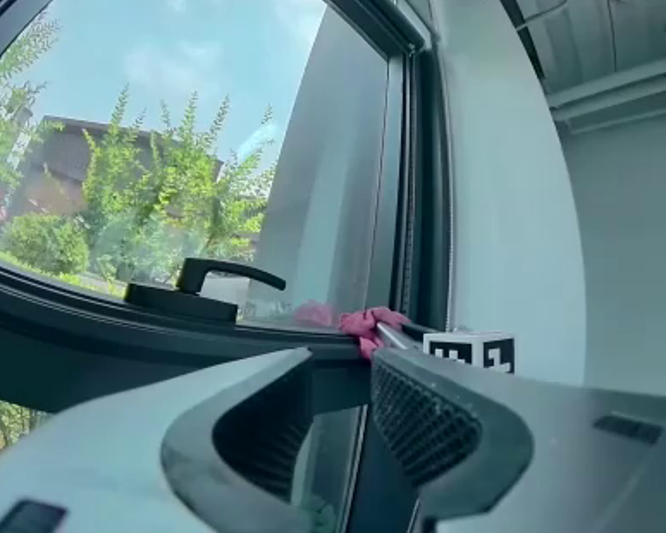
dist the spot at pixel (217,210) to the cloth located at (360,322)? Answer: 26.2 cm
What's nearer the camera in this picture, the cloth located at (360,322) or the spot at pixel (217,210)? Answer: the spot at pixel (217,210)
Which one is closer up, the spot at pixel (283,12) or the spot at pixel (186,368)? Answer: the spot at pixel (186,368)
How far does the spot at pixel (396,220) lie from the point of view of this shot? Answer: 47.9 cm
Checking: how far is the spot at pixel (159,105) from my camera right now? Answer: 26.6 cm
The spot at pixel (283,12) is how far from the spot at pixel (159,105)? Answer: 35.0 cm
